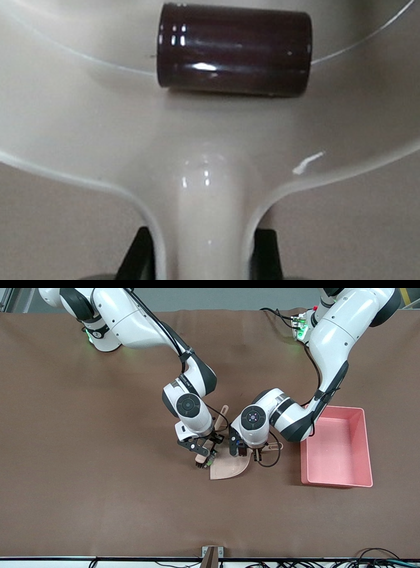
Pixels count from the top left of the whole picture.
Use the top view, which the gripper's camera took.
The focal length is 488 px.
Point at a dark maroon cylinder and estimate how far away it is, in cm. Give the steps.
Pixel: (236, 50)
Edge pixels: (157, 47), (311, 56)
Span in the image = sqrt((311 - 157)**2 + (56 - 47)**2) = 154 px
Real span ~ 5.1 cm
Distance from the camera = focal length * real span / span in the image = 488 * 5.1 / 154 = 16.2 cm
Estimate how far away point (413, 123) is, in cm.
14.4
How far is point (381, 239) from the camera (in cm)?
21.7
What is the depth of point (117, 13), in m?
0.179
